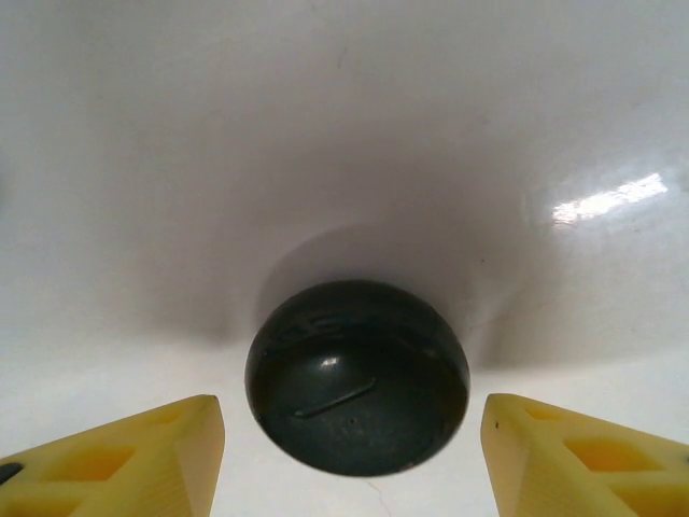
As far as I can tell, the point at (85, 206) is 0.09 m from the camera.
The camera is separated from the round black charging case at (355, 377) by 0.08 m.
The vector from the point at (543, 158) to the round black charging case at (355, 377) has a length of 0.06 m.
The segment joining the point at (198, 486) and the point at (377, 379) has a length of 0.04 m.
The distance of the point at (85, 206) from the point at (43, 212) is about 0.01 m.
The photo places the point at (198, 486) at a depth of 0.08 m.
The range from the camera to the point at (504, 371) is 0.10 m.
